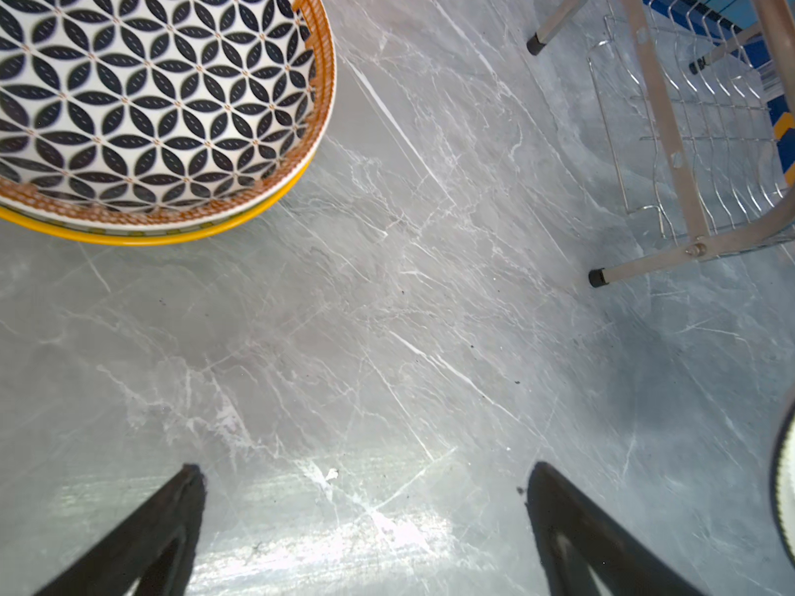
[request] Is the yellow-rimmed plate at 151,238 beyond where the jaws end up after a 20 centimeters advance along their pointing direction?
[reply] No
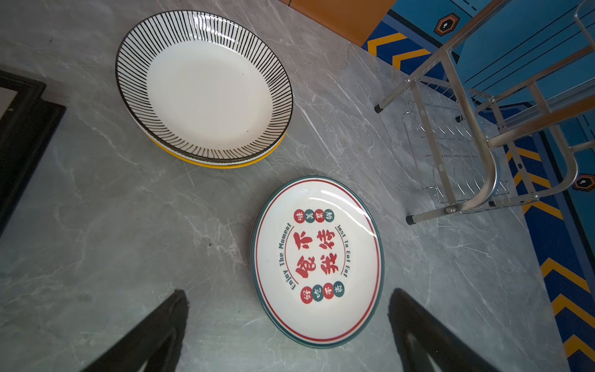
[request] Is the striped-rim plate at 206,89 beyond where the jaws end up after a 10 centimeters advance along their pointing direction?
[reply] Yes
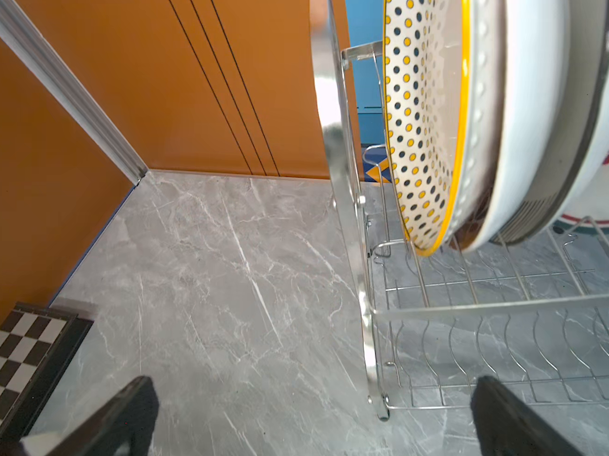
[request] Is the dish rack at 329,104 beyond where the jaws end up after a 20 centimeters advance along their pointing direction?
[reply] No
